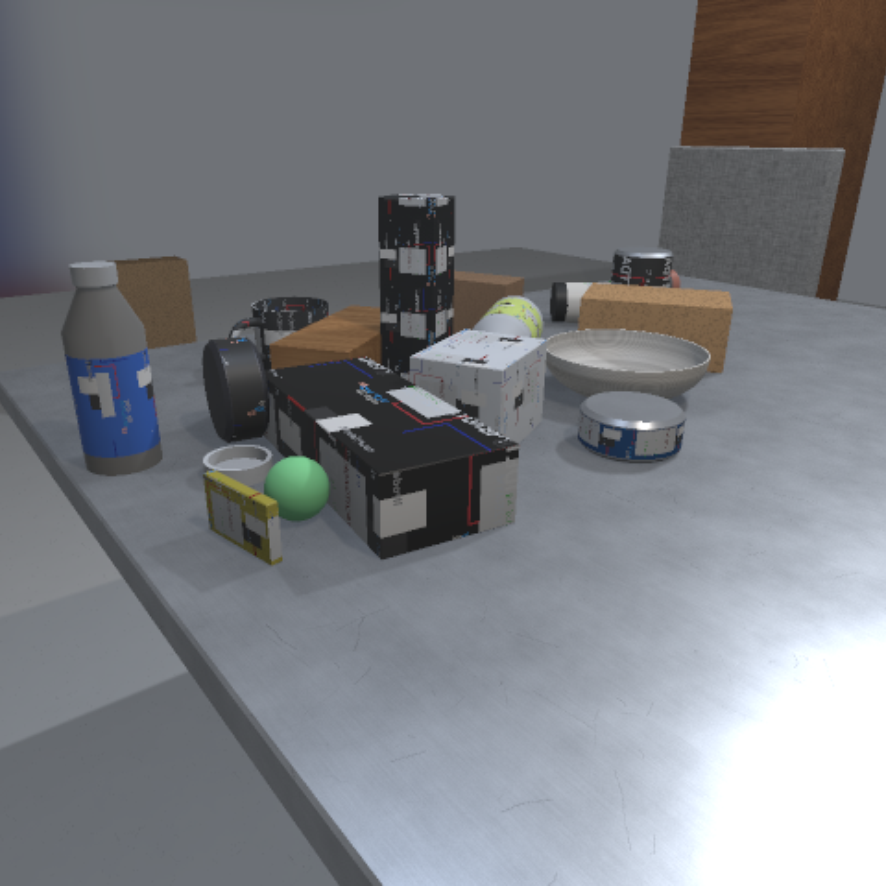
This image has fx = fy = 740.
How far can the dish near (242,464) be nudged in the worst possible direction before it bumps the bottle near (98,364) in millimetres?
44 mm
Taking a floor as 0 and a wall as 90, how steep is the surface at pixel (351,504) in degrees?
90°
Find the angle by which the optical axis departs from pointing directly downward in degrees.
68°
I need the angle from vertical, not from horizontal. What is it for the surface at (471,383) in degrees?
0°
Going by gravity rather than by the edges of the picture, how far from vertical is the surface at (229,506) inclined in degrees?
0°
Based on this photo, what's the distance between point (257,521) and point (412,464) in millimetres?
97 mm
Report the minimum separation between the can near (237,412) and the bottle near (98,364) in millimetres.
47 mm
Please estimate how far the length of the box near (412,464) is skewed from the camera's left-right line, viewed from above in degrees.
60°
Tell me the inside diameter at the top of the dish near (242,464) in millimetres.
43 mm
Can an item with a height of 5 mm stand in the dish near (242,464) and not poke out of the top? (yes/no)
yes
